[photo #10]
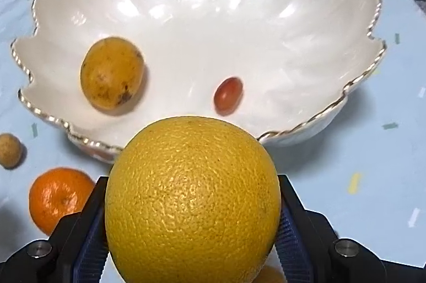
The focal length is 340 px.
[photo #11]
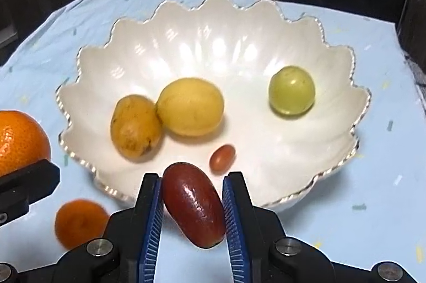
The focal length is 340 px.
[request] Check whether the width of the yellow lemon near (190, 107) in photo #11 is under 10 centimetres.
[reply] yes
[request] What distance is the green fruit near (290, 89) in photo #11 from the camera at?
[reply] about 31.5 centimetres
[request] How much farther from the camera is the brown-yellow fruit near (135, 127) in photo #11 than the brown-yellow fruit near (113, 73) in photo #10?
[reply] 5.8 centimetres
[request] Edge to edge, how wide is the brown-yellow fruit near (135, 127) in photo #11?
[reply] about 4.7 centimetres
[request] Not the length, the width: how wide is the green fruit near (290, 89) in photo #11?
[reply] about 4.7 centimetres
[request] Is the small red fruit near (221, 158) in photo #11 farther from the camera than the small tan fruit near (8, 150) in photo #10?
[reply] yes
